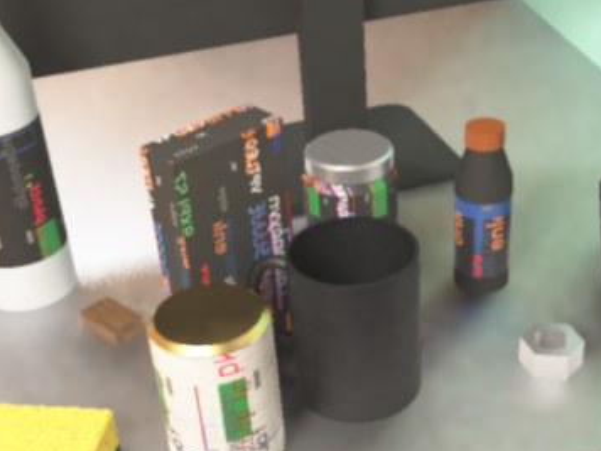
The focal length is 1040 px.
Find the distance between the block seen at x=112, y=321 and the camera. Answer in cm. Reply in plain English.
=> The distance from the camera to the block seen at x=112, y=321 is 79.4 cm.
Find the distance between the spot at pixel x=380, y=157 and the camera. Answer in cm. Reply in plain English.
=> The distance from the camera to the spot at pixel x=380, y=157 is 71.8 cm.
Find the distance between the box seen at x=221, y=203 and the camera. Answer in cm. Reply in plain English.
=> The distance from the camera to the box seen at x=221, y=203 is 69.9 cm.
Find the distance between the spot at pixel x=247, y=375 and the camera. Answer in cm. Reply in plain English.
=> The distance from the camera to the spot at pixel x=247, y=375 is 61.2 cm.
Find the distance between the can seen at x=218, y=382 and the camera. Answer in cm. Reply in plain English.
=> The distance from the camera to the can seen at x=218, y=382 is 60.6 cm.
